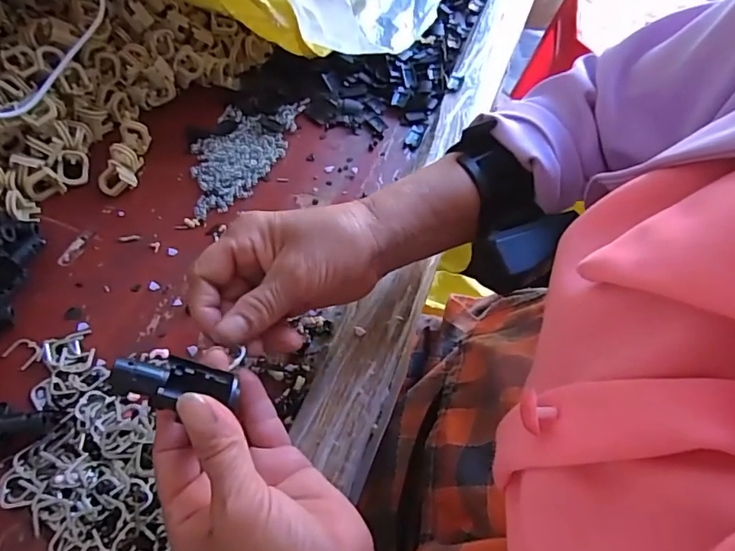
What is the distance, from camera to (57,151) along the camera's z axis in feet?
1.21

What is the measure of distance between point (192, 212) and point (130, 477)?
7.63 inches

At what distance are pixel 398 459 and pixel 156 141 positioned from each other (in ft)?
1.05

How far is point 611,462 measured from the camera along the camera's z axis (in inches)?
5.91

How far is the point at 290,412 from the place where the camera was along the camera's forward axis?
300 mm

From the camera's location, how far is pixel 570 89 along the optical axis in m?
0.31

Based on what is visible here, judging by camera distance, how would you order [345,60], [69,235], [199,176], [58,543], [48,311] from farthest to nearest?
[345,60] > [199,176] > [69,235] > [48,311] > [58,543]

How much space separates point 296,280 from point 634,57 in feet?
0.75

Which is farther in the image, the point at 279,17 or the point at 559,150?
the point at 279,17

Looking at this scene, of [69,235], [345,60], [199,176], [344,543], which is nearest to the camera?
[344,543]

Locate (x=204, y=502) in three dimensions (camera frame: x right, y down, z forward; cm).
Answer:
(-6.8, 9.5, 20.9)

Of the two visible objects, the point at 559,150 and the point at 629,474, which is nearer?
the point at 629,474

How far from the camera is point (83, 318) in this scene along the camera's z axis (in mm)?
323

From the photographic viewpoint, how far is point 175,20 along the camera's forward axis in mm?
440

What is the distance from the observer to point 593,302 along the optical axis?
0.566 feet

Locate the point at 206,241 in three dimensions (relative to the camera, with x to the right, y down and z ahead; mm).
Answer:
(-120, -26, 370)

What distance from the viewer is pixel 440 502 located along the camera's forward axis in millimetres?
294

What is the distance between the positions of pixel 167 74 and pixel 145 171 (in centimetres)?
9.3

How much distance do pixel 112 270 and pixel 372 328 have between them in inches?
7.35

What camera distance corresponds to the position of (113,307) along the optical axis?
330mm

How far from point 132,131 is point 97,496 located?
0.28 metres

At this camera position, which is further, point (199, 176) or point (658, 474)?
point (199, 176)

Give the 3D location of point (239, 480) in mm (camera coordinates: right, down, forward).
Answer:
(-49, 79, 192)
